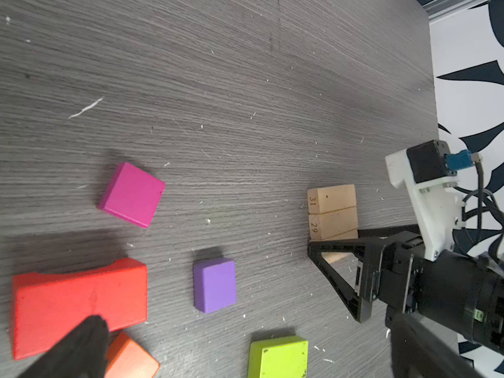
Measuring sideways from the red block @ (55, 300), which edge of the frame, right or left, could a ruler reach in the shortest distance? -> Left.
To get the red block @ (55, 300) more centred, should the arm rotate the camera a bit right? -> No.
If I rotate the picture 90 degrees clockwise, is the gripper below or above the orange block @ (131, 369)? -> Below.
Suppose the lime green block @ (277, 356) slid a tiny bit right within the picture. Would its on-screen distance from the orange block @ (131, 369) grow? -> Yes.
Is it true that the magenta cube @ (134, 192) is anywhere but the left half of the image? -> No.
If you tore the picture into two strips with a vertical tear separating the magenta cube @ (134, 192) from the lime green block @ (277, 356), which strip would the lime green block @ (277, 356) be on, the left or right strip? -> Right.
